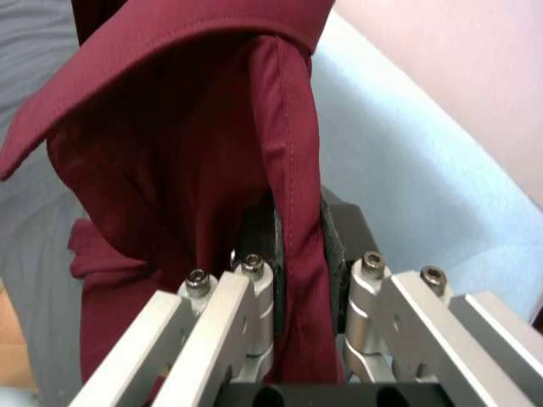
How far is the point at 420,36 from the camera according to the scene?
20.45 inches

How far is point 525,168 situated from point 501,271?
15.8cm

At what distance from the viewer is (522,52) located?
0.430m

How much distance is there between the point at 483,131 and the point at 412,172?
0.146 meters

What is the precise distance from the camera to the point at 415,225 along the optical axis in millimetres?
513

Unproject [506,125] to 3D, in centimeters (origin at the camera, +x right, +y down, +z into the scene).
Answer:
(41.2, -10.5, 47.2)

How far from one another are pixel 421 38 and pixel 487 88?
0.133 m

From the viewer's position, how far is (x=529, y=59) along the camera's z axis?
427mm

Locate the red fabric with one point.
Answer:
[297,281]

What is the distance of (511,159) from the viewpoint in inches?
19.01

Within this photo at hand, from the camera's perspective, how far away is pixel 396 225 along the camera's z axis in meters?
0.542

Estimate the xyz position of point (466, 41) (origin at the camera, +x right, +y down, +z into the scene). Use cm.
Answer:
(34.3, -21.4, 47.5)

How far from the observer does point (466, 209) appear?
0.456 metres

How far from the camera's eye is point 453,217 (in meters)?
0.464

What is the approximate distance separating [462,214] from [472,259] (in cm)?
5.6
